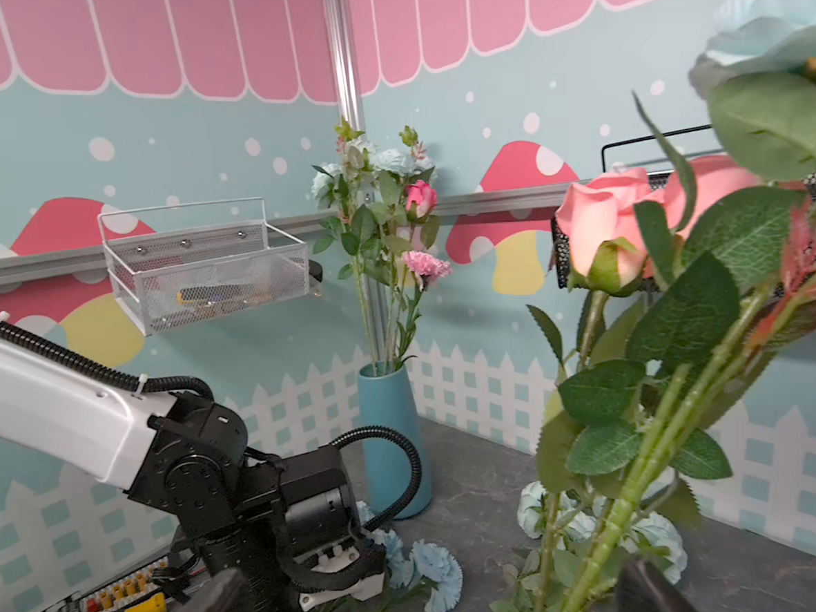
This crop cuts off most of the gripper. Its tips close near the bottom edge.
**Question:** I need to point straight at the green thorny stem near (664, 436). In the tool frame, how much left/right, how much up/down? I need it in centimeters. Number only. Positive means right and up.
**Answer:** 9.2, -2.4

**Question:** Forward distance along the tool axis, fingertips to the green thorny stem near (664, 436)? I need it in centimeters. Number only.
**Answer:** 8.5

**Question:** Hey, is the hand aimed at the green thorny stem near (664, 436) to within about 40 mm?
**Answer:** No

